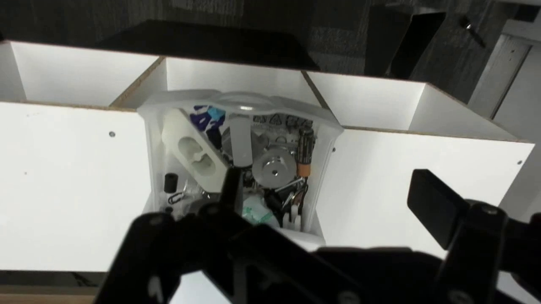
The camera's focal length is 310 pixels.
Locate the metal disc with one point. x=274, y=169
Depth estimate for the light grey strip at x=241, y=143, please. Answer in a sentence. The distance between the lens and the light grey strip at x=241, y=143 is 27.6 cm.
I'd like to know the distance between the spot at pixel x=312, y=209 and the spot at pixel x=258, y=69. Answer in a sentence. As the crow flies, the spot at pixel x=312, y=209 to the spot at pixel x=258, y=69 is 43.6 cm.
The spot at pixel x=89, y=255 is how far from the camera? Answer in a sentence. The camera is separated from the spot at pixel x=89, y=255 by 50.1 cm.
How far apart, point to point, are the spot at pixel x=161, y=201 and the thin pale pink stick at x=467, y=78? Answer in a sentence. I can't answer that: there isn't a thin pale pink stick in the photo.
